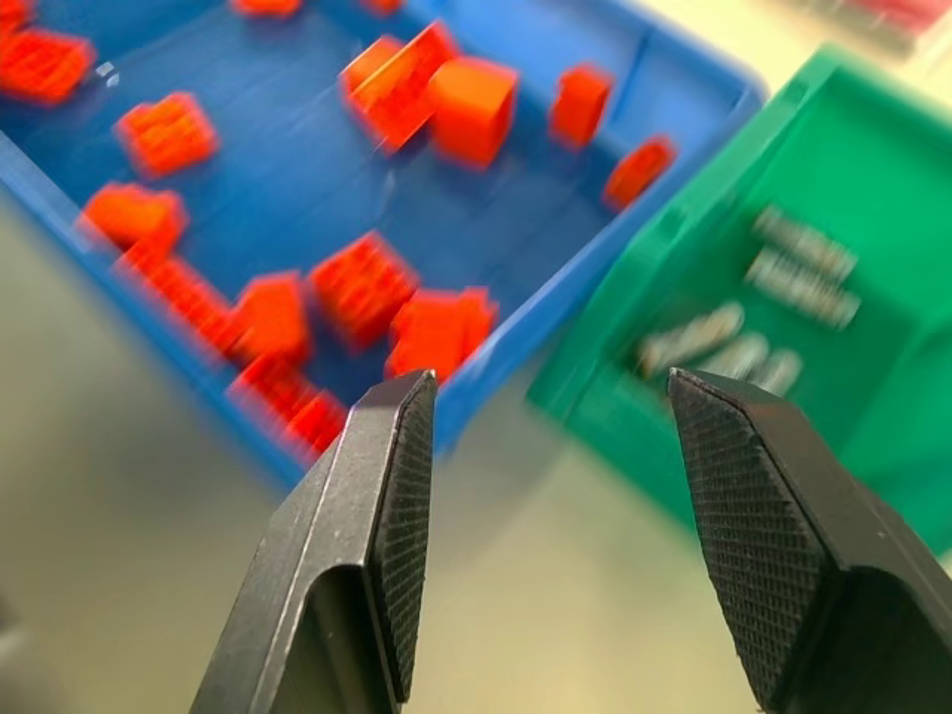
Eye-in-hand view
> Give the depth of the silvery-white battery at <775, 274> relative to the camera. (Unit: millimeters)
269 mm, roughly.
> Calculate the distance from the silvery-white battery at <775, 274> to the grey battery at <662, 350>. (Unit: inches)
My estimate is 3.0 in.
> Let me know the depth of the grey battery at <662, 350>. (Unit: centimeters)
It's roughly 24.1 cm from the lens.
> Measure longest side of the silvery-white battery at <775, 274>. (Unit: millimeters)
Probably 50 mm.
